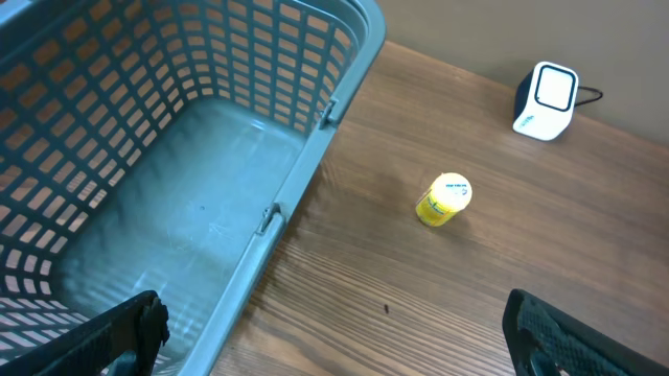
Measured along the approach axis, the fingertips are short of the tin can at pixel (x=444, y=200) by 14 inches.
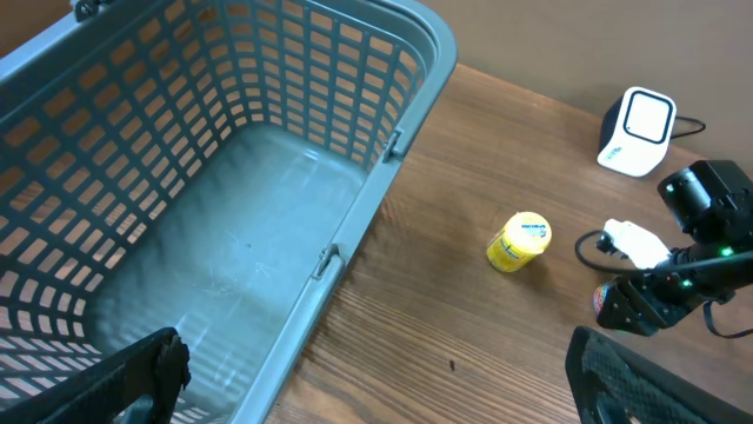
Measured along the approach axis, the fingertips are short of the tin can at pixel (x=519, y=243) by 13 inches.
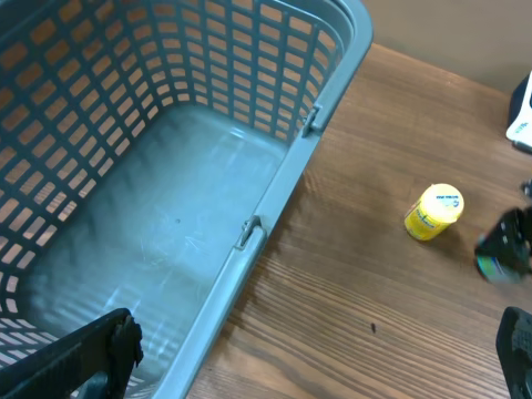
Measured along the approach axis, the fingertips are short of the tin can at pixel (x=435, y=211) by 14 inches.
